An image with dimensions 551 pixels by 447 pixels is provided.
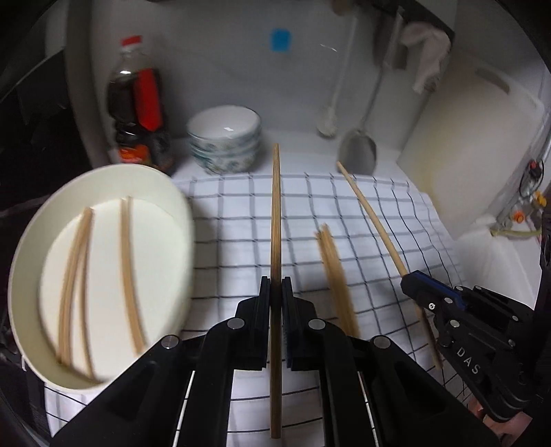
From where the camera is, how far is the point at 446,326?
0.282 feet

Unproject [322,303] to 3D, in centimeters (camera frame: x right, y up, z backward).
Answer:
(5.7, -9.0, -24.4)

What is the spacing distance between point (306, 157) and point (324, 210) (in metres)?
0.165

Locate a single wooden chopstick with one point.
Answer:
(275, 213)

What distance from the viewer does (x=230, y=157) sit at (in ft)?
1.003

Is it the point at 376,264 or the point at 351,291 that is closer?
the point at 351,291

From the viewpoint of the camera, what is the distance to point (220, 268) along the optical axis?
254 mm

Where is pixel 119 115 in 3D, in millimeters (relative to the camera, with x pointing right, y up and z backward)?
(-233, 171, -215)

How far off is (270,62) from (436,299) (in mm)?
412

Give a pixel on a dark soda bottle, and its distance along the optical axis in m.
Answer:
(137, 113), 0.235 m

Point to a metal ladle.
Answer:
(358, 151)

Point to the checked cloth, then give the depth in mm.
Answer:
(241, 220), 304 mm

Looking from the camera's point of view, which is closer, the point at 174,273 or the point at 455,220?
the point at 174,273

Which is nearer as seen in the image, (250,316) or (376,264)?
(250,316)

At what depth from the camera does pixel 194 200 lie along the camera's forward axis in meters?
0.307

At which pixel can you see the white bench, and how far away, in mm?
[303, 141], 436 mm

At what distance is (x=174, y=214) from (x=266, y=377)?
0.727 ft

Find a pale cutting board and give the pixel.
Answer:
(465, 138)

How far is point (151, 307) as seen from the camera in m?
0.185

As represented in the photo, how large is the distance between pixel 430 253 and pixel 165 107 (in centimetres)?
56.7

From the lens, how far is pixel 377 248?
0.308m

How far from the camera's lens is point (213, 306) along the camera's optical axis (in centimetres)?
22.2

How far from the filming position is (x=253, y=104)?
356 mm
